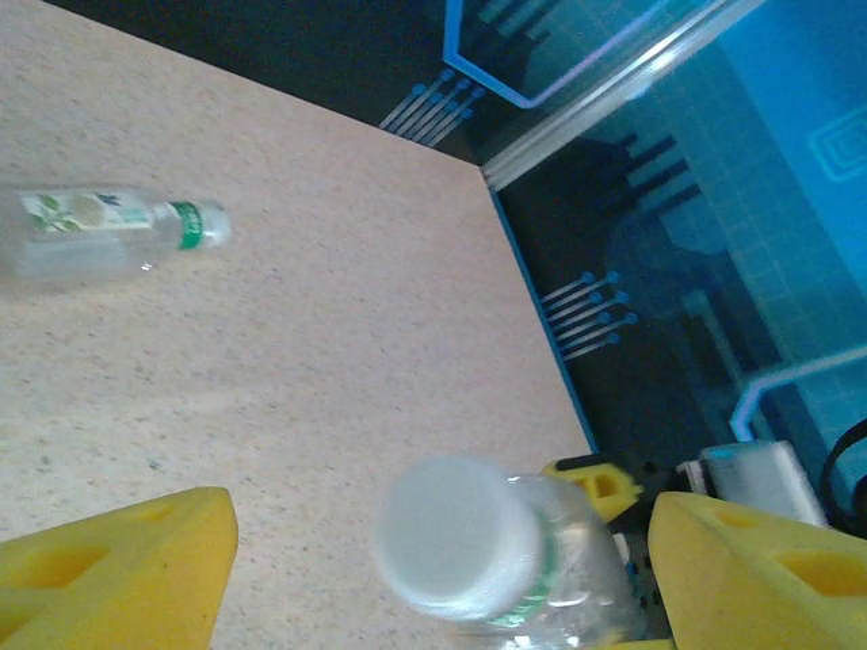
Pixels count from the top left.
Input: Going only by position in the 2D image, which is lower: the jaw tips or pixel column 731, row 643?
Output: pixel column 731, row 643
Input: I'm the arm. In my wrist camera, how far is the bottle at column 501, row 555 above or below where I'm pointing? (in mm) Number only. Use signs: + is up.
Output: -33
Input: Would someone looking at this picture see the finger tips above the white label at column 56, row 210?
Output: no
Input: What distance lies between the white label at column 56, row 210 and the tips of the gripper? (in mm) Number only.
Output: 360
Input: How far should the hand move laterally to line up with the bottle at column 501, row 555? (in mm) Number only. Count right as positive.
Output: 15
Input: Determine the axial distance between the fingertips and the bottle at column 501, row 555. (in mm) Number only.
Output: 19
